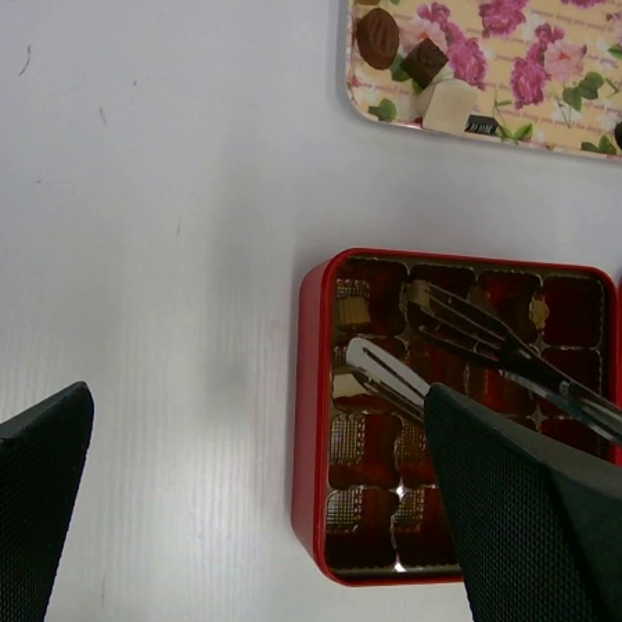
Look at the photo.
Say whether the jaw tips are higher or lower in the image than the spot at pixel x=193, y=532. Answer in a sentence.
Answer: In the image, the jaw tips appear higher than the spot at pixel x=193, y=532.
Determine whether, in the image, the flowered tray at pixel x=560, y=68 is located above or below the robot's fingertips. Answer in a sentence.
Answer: The flowered tray at pixel x=560, y=68 appears above the robot's fingertips in the image.
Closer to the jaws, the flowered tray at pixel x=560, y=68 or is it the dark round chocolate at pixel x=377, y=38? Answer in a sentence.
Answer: Among the flowered tray and the dark round chocolate at pixel x=377, y=38, the end effector's fingertips are closer to the dark round chocolate.
